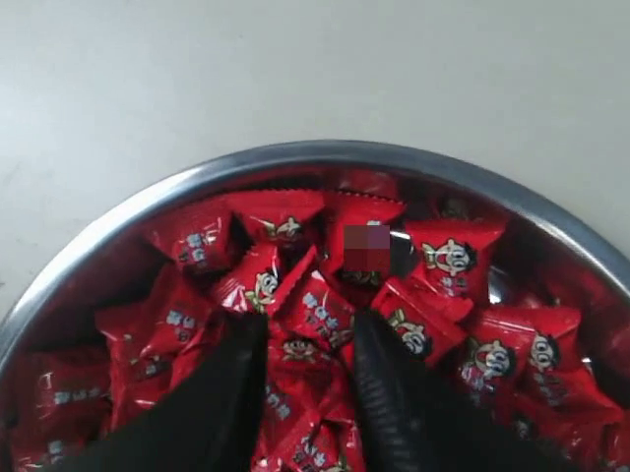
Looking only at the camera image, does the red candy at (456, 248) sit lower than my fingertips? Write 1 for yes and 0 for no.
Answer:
0
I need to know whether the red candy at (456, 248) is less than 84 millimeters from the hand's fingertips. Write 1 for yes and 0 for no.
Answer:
1
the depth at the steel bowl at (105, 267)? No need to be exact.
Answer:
around 158 millimeters
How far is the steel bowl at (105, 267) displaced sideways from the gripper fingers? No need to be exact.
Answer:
left by 66 millimeters
